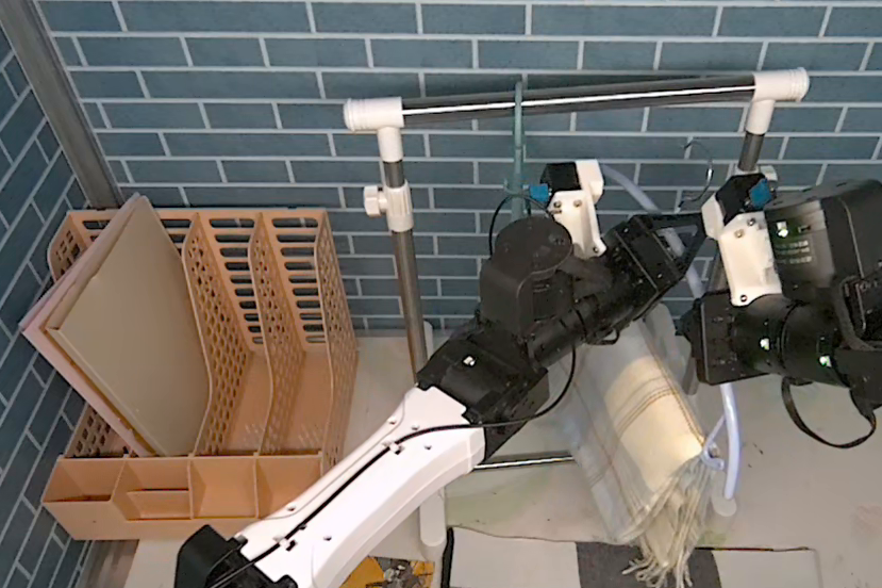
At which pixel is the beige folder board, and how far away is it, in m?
(125, 314), 0.949 m
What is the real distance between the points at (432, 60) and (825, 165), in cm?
53.3
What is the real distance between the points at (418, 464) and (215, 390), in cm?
61.8
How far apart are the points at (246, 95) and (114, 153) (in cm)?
20.9
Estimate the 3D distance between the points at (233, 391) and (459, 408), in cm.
65.6
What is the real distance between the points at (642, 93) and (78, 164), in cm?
72.7
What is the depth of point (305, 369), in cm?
117.8
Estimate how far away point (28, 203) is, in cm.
91.1
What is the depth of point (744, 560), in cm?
98.7
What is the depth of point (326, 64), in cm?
93.3
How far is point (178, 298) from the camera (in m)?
0.986
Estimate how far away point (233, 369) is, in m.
1.121
